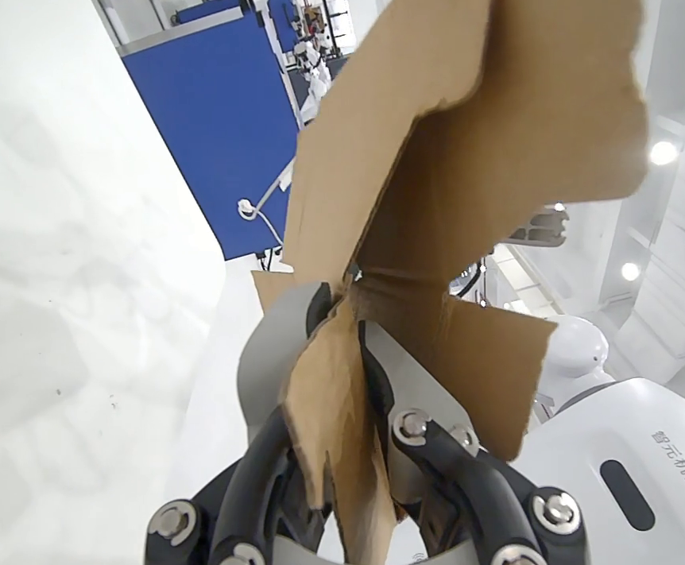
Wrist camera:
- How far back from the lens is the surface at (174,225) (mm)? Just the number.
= 531
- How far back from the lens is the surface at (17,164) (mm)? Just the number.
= 311
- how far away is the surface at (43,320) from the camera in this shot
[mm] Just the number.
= 291
